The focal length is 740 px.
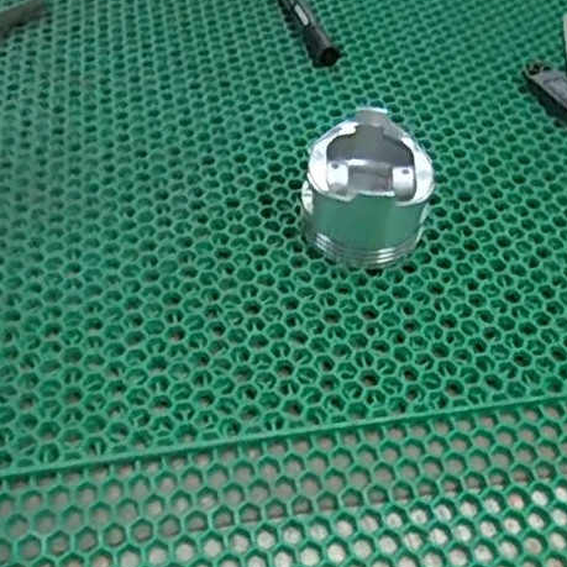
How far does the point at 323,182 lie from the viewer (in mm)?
404

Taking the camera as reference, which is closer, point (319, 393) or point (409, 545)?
point (409, 545)

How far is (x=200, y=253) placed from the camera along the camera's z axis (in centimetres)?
42.4

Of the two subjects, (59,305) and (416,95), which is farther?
(416,95)

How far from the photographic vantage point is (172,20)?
58.3cm

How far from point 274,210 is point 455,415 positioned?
0.539 ft

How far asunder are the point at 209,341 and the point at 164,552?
0.358 feet

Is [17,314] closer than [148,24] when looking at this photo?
Yes

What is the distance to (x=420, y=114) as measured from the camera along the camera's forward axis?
1.707 ft

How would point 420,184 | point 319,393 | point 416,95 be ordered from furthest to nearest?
point 416,95, point 420,184, point 319,393

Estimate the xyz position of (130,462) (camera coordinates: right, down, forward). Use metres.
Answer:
(-0.070, 0.082, 0.343)

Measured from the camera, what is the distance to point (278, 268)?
16.56 inches

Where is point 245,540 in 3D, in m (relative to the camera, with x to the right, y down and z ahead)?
(-0.017, 0.112, 0.323)

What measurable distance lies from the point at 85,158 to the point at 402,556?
305 millimetres

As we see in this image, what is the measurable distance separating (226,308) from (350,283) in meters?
0.071

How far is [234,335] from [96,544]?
0.402 feet

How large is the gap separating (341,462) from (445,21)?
1.329 feet

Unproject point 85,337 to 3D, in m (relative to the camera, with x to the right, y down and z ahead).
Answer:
(-0.101, 0.028, 0.383)

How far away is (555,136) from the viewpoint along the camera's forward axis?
511 mm

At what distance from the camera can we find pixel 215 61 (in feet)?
1.806

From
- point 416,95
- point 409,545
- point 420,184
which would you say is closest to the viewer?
point 409,545

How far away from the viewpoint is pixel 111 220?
440 mm

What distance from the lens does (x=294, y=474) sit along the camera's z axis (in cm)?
34.3
